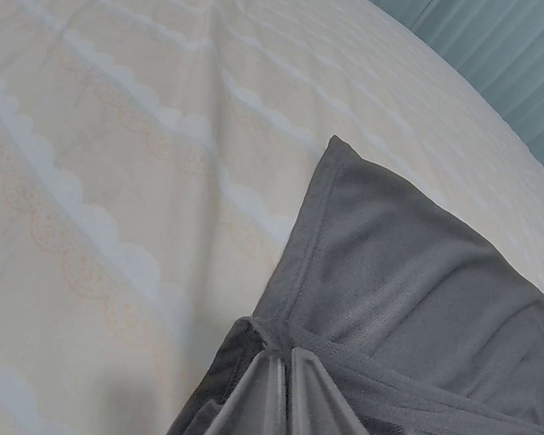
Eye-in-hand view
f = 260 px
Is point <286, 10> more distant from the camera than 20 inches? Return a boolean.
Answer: False
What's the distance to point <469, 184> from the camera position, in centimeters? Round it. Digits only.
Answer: 29
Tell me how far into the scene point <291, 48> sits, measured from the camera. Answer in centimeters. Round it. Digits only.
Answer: 28
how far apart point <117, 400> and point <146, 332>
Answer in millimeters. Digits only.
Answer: 31
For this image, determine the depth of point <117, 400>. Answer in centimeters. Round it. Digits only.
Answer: 8
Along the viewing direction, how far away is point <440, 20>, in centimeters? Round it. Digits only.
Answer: 97
